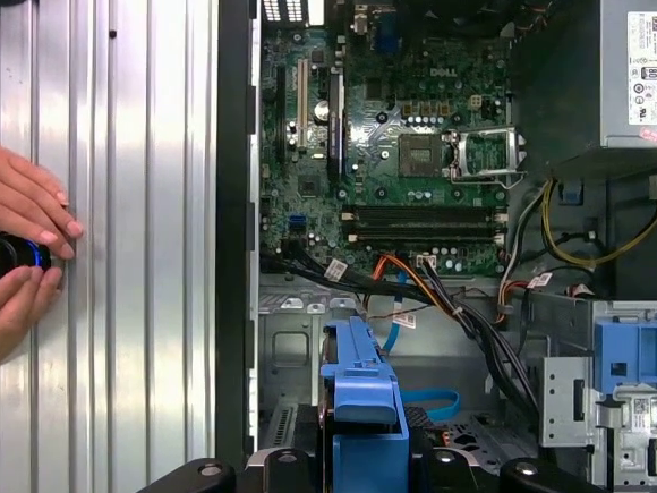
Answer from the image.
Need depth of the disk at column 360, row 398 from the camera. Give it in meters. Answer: 0.125
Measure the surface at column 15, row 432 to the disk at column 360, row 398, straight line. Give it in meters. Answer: 0.494
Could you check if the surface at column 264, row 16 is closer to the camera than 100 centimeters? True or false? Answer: True.
